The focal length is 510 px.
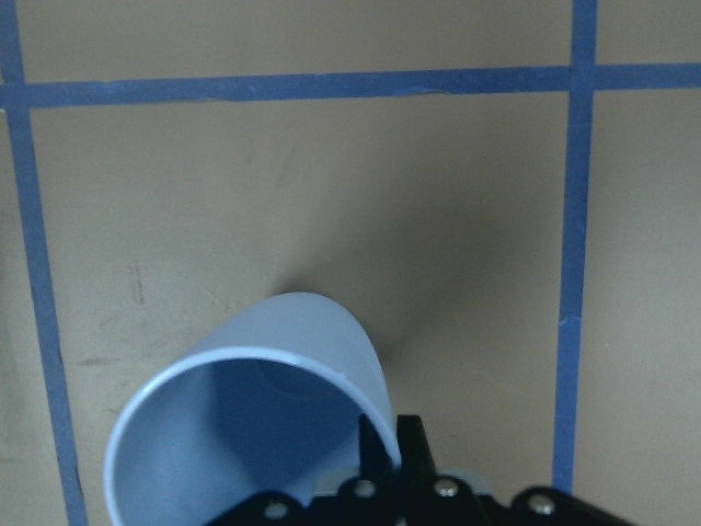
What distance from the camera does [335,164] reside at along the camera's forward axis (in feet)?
0.703

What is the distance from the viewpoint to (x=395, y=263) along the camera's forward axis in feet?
0.727

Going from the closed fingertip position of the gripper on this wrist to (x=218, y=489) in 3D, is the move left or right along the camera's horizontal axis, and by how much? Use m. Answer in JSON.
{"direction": "left", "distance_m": 0.058}

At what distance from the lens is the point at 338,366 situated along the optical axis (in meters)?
0.133

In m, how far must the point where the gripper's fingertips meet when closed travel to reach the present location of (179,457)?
0.069

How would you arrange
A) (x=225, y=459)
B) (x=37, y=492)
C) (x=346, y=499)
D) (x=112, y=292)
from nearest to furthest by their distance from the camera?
(x=346, y=499) < (x=225, y=459) < (x=112, y=292) < (x=37, y=492)

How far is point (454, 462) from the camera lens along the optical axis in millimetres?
240

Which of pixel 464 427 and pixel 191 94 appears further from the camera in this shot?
pixel 464 427

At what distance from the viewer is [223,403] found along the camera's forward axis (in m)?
0.201

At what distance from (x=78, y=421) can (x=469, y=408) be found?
18.5 centimetres

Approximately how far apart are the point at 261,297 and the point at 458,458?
0.392ft

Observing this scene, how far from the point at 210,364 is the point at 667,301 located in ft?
0.642

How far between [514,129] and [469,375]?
0.357 ft

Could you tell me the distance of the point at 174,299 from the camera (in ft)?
0.748

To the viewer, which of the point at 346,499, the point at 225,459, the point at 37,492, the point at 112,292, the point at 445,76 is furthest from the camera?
the point at 37,492

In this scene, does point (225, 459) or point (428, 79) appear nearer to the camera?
point (225, 459)

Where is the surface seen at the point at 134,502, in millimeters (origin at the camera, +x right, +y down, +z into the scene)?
(-61, 67, 142)

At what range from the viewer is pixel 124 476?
5.51 inches

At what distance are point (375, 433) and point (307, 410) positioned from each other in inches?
3.46

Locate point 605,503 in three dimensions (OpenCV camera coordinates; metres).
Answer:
(0.121, 0.114, 0.242)

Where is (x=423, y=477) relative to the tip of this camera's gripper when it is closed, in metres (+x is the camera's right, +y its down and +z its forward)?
(0.005, -0.007, -0.040)

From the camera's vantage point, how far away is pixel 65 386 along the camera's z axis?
0.780 feet

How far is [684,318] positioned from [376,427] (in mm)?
170

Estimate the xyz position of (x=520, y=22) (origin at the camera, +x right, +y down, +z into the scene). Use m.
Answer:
(0.067, -0.096, 0.201)

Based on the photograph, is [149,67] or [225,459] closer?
[225,459]

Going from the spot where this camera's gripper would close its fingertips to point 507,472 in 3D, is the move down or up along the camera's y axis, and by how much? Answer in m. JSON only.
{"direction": "down", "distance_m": 0.041}

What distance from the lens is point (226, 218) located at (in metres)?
0.220
